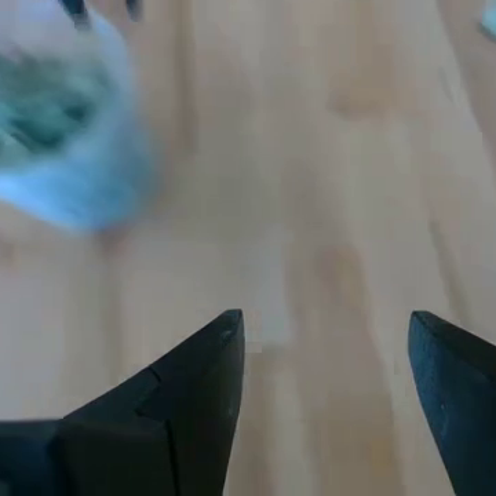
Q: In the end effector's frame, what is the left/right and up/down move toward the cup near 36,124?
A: Left 12.8 cm, then up 4.1 cm.
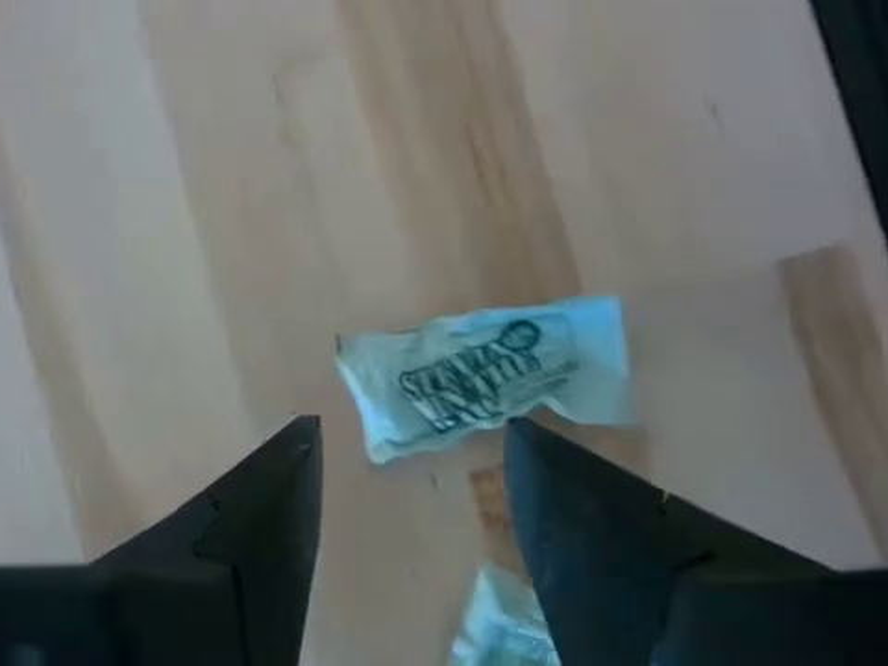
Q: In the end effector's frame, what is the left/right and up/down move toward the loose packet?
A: Right 1.7 cm, then up 0.6 cm.
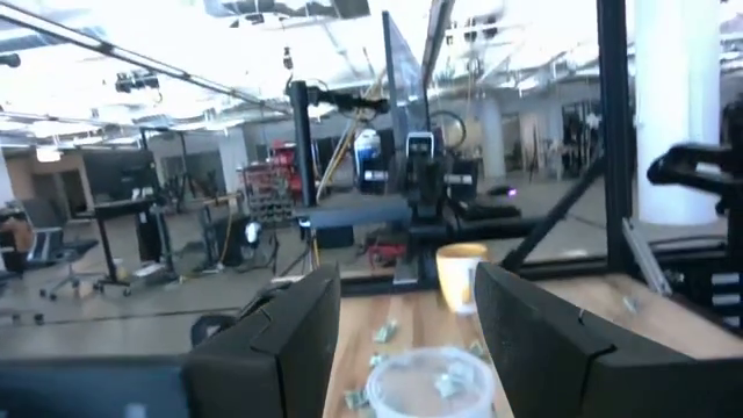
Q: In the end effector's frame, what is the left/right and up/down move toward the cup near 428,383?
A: Right 4.1 cm, then down 21.9 cm.
